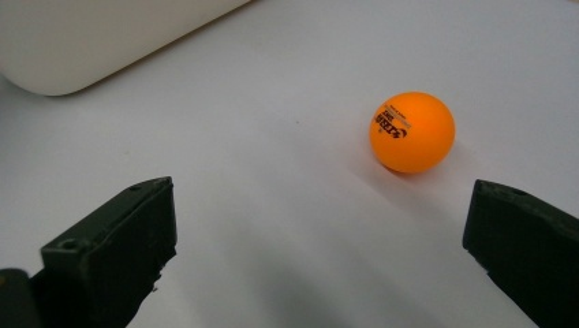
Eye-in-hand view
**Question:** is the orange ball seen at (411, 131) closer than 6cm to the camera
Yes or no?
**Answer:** No

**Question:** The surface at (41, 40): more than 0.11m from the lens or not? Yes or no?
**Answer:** Yes

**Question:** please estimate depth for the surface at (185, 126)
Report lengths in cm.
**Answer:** 18.8cm

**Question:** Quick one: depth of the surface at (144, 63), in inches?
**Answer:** 9.0in

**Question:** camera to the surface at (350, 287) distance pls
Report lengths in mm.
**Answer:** 127mm

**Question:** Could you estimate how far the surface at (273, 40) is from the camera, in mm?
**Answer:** 233mm

